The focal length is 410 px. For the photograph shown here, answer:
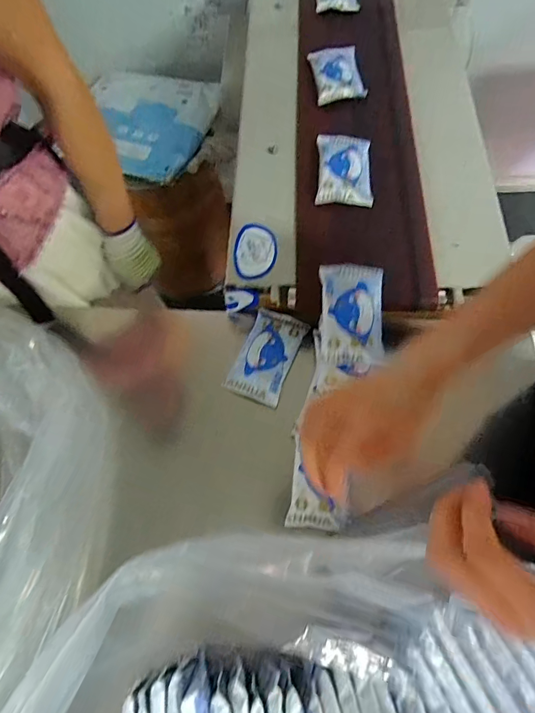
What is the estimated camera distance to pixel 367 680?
410 mm

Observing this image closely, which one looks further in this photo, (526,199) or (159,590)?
(526,199)

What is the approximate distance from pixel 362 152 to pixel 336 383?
0.41 m

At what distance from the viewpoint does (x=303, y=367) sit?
3.472ft

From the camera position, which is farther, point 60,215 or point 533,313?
point 60,215

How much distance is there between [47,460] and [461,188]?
112.8 centimetres

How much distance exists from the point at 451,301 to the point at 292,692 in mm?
514

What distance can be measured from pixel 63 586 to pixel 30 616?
0.04 m

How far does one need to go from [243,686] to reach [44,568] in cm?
26.8

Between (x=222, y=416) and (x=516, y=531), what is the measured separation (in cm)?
95.9

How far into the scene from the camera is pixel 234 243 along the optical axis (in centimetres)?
63.2

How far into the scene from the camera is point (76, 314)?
73.6 cm

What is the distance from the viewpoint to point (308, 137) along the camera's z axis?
0.69 meters

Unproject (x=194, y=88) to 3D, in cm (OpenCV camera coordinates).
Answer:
(-20.1, -74.4, 113.1)

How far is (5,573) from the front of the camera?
45.0 centimetres

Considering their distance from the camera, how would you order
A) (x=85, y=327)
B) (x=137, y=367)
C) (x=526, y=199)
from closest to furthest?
(x=85, y=327)
(x=137, y=367)
(x=526, y=199)

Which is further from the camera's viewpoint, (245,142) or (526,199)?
(526,199)

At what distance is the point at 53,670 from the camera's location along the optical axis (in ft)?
1.00

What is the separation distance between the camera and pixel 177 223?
1.26 m

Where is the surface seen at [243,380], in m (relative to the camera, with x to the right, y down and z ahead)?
(-0.035, 0.036, 0.606)

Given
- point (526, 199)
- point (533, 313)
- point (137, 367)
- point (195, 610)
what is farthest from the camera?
point (526, 199)

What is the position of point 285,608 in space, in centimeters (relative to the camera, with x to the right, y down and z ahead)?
(1.7, 24.2, 39.2)

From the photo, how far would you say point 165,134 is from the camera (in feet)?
3.34
